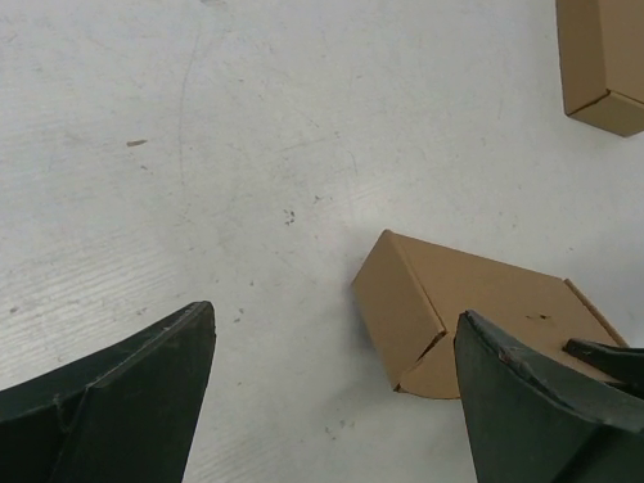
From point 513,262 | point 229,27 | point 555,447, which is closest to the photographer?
point 555,447

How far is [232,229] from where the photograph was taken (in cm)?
34.7

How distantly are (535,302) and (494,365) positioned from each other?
25.7cm

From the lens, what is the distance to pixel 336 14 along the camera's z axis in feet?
1.40

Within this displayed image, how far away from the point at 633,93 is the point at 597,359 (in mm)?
329

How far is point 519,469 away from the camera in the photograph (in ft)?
0.28

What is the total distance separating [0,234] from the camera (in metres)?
0.29

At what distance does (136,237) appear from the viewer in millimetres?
322

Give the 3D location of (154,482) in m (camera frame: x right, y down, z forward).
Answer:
(-0.035, 0.051, 0.107)

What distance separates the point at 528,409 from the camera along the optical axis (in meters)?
0.08

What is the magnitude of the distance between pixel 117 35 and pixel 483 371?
0.34m

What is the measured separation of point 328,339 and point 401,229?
10.8 centimetres

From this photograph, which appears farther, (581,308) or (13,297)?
(581,308)

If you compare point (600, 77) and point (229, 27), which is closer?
point (229, 27)

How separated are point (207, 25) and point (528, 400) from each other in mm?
368

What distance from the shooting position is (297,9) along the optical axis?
0.41 m

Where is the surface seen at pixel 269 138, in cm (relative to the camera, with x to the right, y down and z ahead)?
(-3.8, -7.5, 37.4)

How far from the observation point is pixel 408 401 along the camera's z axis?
1.202 feet

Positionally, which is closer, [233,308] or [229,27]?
[233,308]

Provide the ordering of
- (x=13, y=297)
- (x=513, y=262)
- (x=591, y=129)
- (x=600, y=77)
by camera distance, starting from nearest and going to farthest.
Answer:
(x=13, y=297), (x=513, y=262), (x=600, y=77), (x=591, y=129)

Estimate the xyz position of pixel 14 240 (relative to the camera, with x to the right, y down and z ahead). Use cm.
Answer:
(-17.5, 0.0, 29.6)

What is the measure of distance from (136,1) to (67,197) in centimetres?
15.0

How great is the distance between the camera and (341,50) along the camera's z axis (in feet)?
1.38
